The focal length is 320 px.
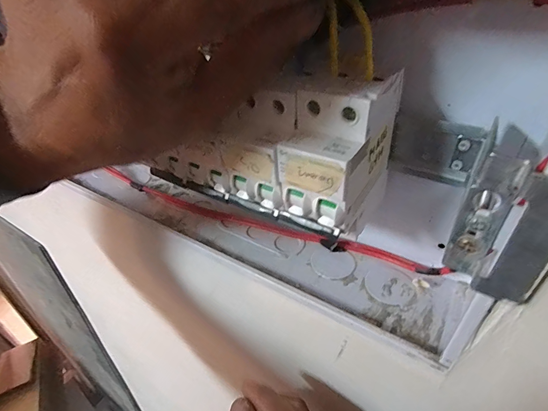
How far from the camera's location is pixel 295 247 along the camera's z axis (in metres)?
0.257

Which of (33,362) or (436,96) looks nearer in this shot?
(436,96)

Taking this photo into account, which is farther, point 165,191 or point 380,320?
point 165,191

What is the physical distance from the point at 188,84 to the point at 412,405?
0.908 ft

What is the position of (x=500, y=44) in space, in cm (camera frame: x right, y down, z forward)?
(10.6, -7.5, 15.2)

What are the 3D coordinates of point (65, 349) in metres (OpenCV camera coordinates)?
(-0.702, 0.487, 1.082)

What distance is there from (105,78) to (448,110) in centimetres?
16.5

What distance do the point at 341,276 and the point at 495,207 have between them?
0.413 ft

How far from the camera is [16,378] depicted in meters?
1.001

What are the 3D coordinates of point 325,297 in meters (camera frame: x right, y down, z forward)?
(0.035, 0.063, 0.220)

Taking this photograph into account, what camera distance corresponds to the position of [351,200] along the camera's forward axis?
0.524 ft

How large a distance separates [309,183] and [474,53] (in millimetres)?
104

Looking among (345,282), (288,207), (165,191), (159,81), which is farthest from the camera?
(165,191)

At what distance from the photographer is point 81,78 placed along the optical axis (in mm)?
108

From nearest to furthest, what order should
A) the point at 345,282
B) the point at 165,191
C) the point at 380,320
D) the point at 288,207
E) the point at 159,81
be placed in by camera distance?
the point at 159,81
the point at 288,207
the point at 380,320
the point at 345,282
the point at 165,191

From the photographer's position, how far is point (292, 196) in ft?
0.561

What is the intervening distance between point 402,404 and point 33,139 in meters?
0.299

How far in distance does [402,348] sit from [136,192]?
10.78 inches

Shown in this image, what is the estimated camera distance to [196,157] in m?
0.196

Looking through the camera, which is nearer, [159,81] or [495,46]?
[159,81]

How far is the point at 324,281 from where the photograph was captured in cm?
23.1

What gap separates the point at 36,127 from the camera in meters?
0.141

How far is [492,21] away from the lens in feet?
0.492
